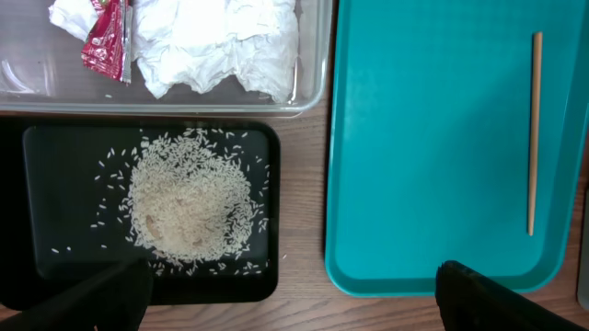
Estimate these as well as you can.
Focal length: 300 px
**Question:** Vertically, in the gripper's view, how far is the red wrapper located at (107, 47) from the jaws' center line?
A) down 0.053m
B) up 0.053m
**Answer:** B

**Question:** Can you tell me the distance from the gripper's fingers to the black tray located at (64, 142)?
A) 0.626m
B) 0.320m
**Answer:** B

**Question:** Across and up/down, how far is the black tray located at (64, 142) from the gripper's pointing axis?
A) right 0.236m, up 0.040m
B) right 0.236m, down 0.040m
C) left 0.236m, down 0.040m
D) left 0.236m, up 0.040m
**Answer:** C

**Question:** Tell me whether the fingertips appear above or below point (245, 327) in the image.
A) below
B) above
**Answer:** B

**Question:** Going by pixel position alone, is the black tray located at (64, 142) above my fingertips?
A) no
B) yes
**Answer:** B

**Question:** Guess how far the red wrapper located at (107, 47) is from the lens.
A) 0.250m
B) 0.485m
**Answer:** A

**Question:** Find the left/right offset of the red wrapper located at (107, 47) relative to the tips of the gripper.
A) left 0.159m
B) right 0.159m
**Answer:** A

